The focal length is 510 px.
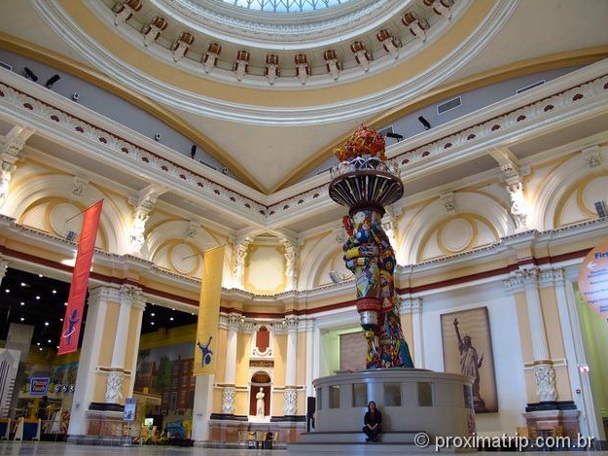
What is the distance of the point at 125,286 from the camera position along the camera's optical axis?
1574cm

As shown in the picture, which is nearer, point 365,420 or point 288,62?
point 365,420

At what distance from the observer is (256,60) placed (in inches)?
781

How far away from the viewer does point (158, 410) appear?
78.0ft

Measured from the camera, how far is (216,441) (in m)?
17.1

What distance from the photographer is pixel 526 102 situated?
14.5 meters

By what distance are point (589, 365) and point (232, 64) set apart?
15664 mm

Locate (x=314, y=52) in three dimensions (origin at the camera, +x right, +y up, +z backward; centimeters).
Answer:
(41, 671, -1947)

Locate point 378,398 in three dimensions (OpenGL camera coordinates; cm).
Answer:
(135, -306, -911)

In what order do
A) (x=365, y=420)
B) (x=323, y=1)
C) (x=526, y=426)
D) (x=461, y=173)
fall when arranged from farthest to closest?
(x=323, y=1) > (x=461, y=173) > (x=526, y=426) > (x=365, y=420)

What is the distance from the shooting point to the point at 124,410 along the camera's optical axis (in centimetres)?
1474

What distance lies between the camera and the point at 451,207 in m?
16.6

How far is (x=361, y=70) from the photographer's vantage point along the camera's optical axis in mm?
19367

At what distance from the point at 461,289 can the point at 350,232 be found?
19.8 feet

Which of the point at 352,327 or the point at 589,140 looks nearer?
the point at 589,140

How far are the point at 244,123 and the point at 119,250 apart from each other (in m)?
7.01

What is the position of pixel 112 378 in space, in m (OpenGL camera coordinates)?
(-5.57, -4.38, -14.77)

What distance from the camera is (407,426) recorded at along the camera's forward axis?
878 cm

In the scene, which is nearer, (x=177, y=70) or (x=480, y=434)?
(x=480, y=434)

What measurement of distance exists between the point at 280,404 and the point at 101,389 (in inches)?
256

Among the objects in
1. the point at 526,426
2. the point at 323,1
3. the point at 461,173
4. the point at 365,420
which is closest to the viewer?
the point at 365,420

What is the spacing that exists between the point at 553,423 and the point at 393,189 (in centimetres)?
698

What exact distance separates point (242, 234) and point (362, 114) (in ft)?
21.7
